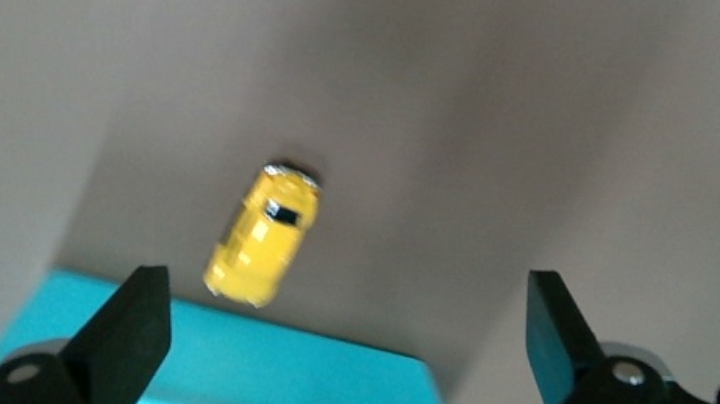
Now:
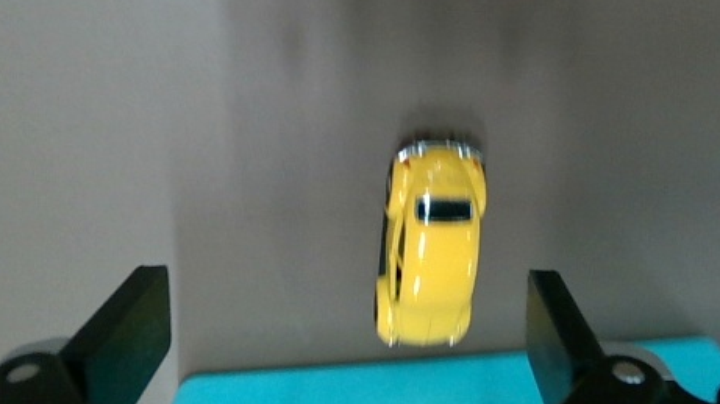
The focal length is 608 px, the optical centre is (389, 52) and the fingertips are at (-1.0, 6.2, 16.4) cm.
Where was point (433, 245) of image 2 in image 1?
[270, 235]
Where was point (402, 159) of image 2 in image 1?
[268, 172]
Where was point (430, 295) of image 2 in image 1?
[254, 266]
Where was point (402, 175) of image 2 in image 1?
[263, 182]
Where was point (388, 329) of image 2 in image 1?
[216, 282]
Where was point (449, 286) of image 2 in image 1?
[269, 264]
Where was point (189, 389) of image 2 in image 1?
[59, 284]
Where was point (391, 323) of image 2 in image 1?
[221, 279]
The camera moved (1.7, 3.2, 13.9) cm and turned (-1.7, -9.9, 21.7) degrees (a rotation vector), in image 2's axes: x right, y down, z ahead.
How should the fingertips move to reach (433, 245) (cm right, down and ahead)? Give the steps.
Same point in image 1: (270, 235)
Lens distortion: small, but the parallax is too slight for a reliable depth
Depth ≈ 26.7 cm
Right of the camera = (x - centre x) × depth / focal length = (433 - 389) × 26.7 / 608 = 1.9 cm
Down from the camera = (y - centre y) × depth / focal length = (245 - 52) × 26.7 / 608 = 8.5 cm
From the fingertips = (right, down, depth) - fingertips = (1.9, 8.5, 26.7) - (-1.0, 6.2, 16.4) = (2.9, 2.3, 10.3) cm
Is that point where the fingertips would close? no
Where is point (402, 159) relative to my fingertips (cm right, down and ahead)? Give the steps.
Same point in image 1: (268, 172)
Lens distortion: small, but the parallax is too slight for a reliable depth
Depth ≈ 27.9 cm
Right of the camera = (x - centre x) × depth / focal length = (402 - 389) × 27.9 / 608 = 0.6 cm
Down from the camera = (y - centre y) × depth / focal length = (159 - 52) × 27.9 / 608 = 4.9 cm
From the fingertips = (right, down, depth) - fingertips = (0.6, 4.9, 27.9) - (-1.0, 6.2, 16.4) = (1.6, -1.3, 11.5) cm
Is that point where the fingertips would close? no
